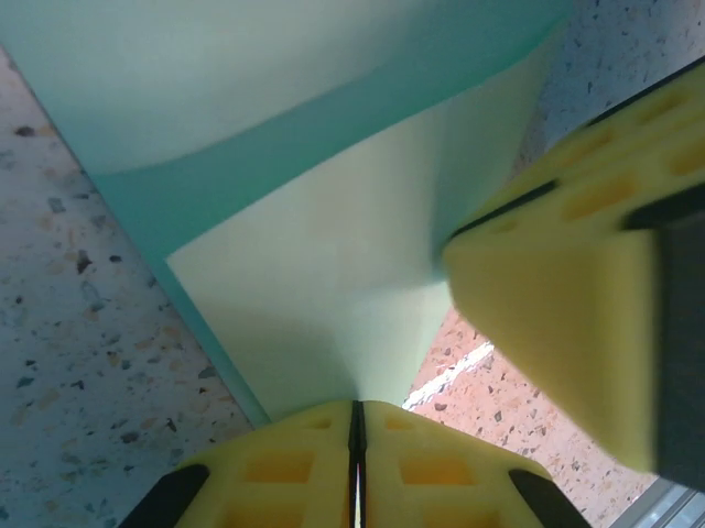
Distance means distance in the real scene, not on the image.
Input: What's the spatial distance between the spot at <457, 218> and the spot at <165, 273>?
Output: The distance is about 6.1 cm.
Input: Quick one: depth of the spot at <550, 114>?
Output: Roughly 10.1 cm from the viewpoint.
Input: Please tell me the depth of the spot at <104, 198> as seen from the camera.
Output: The depth is 6.4 cm.
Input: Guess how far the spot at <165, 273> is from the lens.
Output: The spot at <165, 273> sits about 7.1 cm away.
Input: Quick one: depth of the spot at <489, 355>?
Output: Close to 11.2 cm.
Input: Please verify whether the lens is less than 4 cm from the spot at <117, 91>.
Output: Nope
